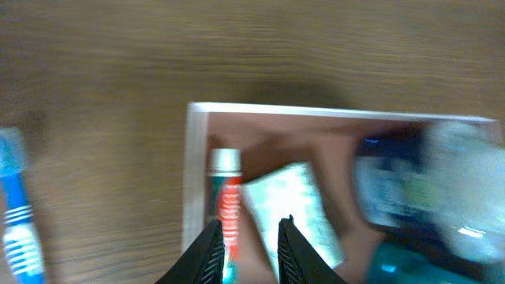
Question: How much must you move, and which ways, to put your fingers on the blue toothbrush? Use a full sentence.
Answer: The displacement from the fingertips to the blue toothbrush in the end-effector frame is 163 mm left, 72 mm down and 59 mm forward.

